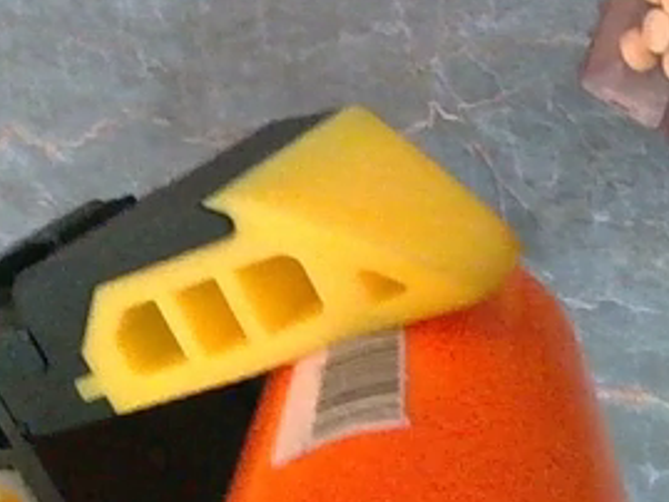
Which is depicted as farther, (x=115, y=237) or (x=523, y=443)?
(x=115, y=237)

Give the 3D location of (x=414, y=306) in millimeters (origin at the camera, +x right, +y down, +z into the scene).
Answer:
(10, 7, 129)

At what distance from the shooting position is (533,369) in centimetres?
12.5

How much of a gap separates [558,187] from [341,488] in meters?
0.208

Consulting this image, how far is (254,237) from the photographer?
0.429 ft

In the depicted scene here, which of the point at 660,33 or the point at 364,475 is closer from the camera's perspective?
the point at 364,475

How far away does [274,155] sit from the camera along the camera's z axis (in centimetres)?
14.3

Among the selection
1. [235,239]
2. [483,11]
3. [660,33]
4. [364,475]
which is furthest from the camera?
[483,11]

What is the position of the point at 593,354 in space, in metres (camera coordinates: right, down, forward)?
(0.080, 0.032, 0.303)

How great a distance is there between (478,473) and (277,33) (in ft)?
0.937

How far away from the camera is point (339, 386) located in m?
0.120

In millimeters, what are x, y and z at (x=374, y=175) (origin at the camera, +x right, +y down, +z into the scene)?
(6, -11, 137)

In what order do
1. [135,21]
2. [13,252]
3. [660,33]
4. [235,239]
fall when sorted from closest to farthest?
[235,239]
[13,252]
[660,33]
[135,21]

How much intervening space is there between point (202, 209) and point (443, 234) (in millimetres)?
33

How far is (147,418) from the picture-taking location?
0.176 metres

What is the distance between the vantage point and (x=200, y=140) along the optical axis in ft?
1.387

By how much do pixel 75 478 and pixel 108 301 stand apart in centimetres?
4.1

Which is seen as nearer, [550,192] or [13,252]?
[13,252]

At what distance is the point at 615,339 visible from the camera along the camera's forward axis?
0.971 feet

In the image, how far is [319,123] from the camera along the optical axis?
0.505ft

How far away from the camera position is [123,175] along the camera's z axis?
48.1cm

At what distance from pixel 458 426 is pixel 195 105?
329 millimetres

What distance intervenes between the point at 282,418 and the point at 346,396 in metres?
0.010
